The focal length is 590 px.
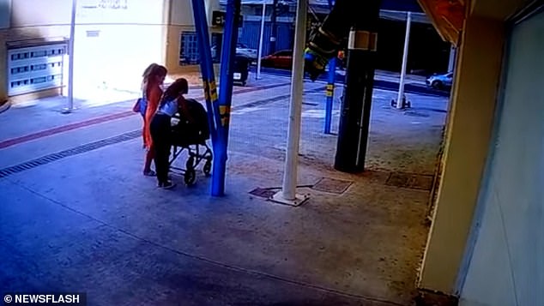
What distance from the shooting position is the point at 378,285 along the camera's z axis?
4.38m

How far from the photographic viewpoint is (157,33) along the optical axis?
16.1 metres

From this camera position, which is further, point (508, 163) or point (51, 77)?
point (51, 77)

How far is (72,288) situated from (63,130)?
5.56 metres

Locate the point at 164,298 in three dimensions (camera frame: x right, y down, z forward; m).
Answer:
(-0.72, 0.98, 3.96)

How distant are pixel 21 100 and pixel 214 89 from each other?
674 cm

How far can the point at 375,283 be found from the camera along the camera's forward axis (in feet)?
14.5

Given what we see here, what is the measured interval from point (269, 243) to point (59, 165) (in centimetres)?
328

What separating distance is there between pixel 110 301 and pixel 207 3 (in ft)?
46.1

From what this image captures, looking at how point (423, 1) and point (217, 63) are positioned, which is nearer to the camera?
point (423, 1)

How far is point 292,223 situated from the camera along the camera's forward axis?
566cm

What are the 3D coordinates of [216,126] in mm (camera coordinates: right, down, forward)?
(-581, -279, 6219)

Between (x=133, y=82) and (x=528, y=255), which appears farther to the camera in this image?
(x=133, y=82)

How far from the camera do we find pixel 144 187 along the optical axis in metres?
6.45

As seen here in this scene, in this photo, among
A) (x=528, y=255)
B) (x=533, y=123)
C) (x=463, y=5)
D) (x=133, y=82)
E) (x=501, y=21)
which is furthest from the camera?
(x=133, y=82)

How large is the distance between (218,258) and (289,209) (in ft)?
4.92

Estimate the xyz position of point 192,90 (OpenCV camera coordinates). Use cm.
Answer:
(-198, -156, 1478)

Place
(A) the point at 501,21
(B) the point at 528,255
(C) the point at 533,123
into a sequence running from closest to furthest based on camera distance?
(B) the point at 528,255, (C) the point at 533,123, (A) the point at 501,21

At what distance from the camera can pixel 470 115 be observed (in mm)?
3807

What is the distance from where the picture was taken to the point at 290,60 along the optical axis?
24.2 meters

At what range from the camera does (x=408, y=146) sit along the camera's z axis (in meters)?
9.84

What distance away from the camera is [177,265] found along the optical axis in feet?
14.9

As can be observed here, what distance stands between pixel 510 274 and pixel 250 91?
554 inches
